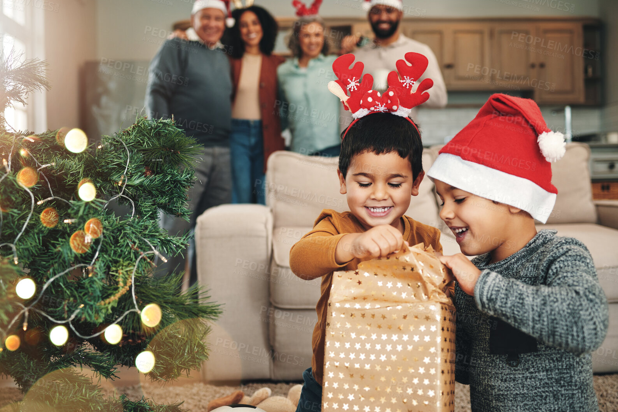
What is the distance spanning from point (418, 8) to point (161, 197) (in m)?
5.09

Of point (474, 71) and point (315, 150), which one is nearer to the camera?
point (315, 150)

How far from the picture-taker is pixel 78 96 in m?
4.51

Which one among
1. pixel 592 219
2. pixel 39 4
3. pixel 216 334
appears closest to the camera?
pixel 216 334

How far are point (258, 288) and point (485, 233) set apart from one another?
2.98 ft

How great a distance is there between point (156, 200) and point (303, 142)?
180 cm

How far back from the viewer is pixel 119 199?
0.78 meters

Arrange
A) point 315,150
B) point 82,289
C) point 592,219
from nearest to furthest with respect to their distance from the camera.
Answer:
point 82,289, point 592,219, point 315,150

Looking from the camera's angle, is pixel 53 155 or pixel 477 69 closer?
pixel 53 155

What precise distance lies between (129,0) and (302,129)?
3.72 m

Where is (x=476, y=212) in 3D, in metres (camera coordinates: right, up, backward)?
(0.32, -0.01, -0.86)

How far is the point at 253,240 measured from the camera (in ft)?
5.14

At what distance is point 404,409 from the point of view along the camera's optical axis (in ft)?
2.31

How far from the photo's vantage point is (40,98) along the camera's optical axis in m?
3.92

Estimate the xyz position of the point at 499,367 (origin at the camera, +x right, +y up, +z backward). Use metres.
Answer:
(0.35, -0.30, -0.84)

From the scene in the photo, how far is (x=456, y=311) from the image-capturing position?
966mm

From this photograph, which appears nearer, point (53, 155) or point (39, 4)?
point (53, 155)

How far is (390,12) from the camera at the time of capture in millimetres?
2539

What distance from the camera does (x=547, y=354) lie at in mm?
810

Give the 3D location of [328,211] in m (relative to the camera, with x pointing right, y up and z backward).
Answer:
(0.04, -0.01, -1.02)

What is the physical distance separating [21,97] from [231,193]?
5.87 feet

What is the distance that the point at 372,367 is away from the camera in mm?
715

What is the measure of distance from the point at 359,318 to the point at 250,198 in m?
1.96
